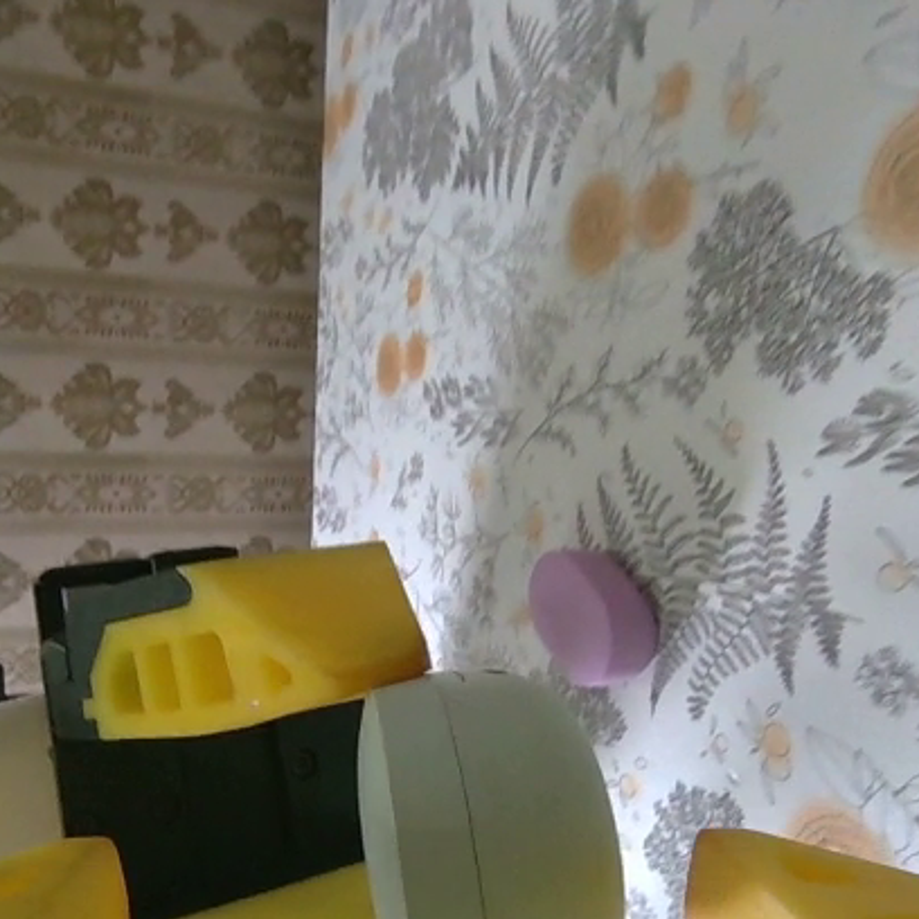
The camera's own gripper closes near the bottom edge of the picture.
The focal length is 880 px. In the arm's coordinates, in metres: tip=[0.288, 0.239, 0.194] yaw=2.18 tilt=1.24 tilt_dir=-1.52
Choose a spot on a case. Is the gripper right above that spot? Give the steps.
Case: pixel (512, 843)
Where the gripper would land: (407, 875)
Error right in the picture ≈ 0.009 m
Error up in the picture ≈ 0.005 m
Picture right, in the arm's axes = (cos(yaw), sin(yaw)) = (cos(2.18), sin(2.18)) = (-0.572, 0.820)
Picture up, in the arm's axes = (-sin(yaw), cos(yaw)) = (-0.820, -0.572)
Move = error right · picture right + error up · picture up = 0.009 · (-0.572, 0.820) + 0.005 · (-0.820, -0.572) = (-0.009, 0.005) m
New position = tip + move = (0.288, 0.239) + (-0.009, 0.005) = (0.279, 0.244) m
Length of the move = √((-0.009)² + 0.005²) = 0.010 m
Lined up (within 0.02 m)? 0.010 < 0.02, so yes
